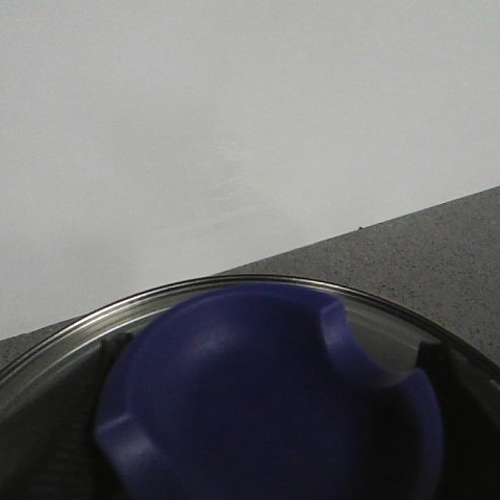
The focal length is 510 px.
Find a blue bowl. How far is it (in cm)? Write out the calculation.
Position in the image: (249, 396)
Edges: (103, 391), (433, 391)
Size in the image = 433 - 103 = 330 px
Actual size: about 5.7 cm
Depth = focal length * actual size / size in the image = 510 * 5.7 / 330 = 8.8 cm
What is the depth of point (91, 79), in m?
0.292
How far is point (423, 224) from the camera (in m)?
0.498
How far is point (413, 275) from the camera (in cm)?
43.3
